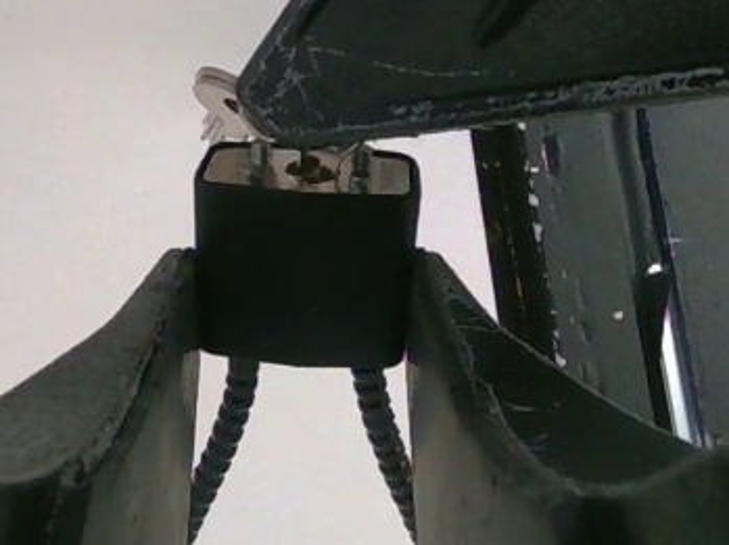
Question: How wide should I open the fingers to get around the small black padlock? Use centimeters. Return JSON.
Answer: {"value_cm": 3.2}

Question: the depth at the small black padlock? Use centimeters. Return JSON.
Answer: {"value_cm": 13.0}

